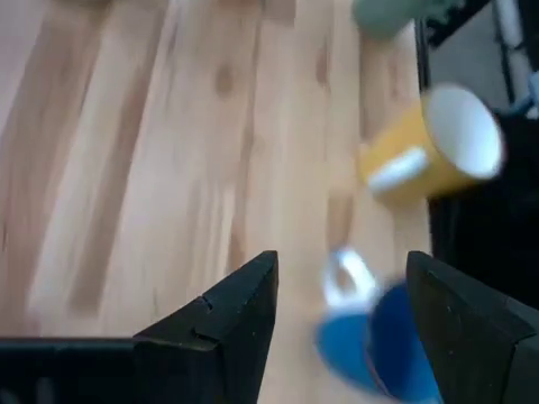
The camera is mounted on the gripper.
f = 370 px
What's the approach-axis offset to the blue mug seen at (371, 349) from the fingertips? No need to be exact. 9 centimeters
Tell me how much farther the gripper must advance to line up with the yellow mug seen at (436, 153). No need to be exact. 19 centimeters
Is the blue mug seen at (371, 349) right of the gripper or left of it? Right
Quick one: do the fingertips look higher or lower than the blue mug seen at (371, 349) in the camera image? Higher
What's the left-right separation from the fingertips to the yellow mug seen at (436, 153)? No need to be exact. 9 centimeters right
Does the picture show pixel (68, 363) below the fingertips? Yes
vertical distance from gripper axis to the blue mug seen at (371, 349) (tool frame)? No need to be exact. 11 centimeters down
